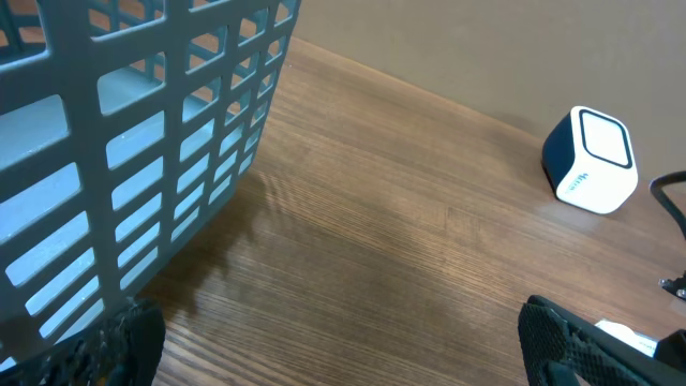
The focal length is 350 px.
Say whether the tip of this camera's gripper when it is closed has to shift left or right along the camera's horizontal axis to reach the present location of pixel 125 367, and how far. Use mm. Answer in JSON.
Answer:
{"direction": "left", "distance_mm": 50}

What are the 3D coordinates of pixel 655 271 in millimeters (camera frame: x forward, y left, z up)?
(406, -367, -92)

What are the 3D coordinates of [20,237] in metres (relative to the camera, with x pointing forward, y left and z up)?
(0.096, 0.090, -0.012)

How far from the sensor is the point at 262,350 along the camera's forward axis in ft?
0.72

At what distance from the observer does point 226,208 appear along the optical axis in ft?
0.95

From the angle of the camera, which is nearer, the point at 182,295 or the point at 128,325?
the point at 128,325

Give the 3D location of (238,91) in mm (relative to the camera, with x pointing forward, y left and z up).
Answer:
(173, 53, 51)

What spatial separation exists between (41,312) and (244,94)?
0.13 meters

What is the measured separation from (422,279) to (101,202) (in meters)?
0.24

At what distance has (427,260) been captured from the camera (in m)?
0.31

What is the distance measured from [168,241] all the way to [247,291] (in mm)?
69

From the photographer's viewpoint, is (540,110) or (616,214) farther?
(540,110)

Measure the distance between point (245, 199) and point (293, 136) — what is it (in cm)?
11.2

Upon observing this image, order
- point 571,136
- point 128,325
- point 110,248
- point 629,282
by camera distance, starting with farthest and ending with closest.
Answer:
1. point 571,136
2. point 629,282
3. point 110,248
4. point 128,325

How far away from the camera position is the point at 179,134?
0.465 ft

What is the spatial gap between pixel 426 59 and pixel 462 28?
68 mm

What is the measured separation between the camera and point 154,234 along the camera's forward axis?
0.605ft

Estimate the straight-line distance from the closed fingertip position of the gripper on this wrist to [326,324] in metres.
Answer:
0.16

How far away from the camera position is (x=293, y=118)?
0.41 m

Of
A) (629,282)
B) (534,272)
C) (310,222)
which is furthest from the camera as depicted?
(629,282)

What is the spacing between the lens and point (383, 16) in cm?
53.0

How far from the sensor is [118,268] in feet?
0.51

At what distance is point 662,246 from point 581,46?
0.29 meters

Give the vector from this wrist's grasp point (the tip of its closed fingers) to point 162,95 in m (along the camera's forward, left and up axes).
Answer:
(0.024, 0.062, 0.068)

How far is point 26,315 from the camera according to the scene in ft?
0.37

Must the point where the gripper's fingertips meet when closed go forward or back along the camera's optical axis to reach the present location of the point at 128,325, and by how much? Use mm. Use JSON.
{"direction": "back", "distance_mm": 17}

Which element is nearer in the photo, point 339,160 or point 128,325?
point 128,325
